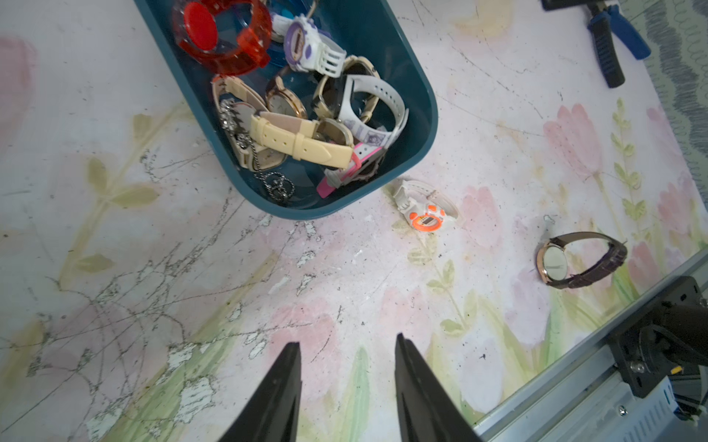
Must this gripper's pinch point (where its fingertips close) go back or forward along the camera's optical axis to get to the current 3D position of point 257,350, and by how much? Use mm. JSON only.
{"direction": "forward", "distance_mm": 95}

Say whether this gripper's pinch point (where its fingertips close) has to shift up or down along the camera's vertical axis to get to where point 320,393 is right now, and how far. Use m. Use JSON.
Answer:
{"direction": "down", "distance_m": 0.083}

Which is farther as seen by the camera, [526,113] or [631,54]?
[631,54]

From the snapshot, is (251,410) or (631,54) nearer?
(251,410)

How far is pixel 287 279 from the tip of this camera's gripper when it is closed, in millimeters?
121

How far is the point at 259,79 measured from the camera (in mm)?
222

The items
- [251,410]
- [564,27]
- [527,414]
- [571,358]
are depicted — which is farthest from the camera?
[564,27]

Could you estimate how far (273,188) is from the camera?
8.17 inches

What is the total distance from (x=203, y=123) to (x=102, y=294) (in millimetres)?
134

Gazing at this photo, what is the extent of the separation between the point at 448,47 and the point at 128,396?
42.6cm

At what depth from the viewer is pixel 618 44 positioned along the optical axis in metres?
0.414

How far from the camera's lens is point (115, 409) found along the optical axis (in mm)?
162

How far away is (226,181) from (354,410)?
0.674ft

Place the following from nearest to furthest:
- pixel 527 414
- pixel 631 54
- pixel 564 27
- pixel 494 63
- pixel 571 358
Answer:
1. pixel 527 414
2. pixel 571 358
3. pixel 494 63
4. pixel 564 27
5. pixel 631 54

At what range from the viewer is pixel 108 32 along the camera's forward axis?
0.642 feet

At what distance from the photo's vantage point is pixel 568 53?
36.9cm

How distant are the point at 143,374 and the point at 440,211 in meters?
0.250

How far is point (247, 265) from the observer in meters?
0.198

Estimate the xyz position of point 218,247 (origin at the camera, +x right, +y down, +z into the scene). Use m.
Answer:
(-0.102, 0.024, 0.194)

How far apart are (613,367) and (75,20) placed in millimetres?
621

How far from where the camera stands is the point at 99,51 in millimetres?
191

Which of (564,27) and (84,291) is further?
(564,27)

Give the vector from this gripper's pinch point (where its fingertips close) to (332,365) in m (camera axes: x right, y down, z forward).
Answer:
(-0.013, 0.066, 0.109)

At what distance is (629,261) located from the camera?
0.335m

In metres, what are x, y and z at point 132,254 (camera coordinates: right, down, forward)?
(-0.155, 0.026, 0.178)

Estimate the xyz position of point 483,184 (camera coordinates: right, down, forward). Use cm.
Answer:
(15.3, -3.3, 28.2)
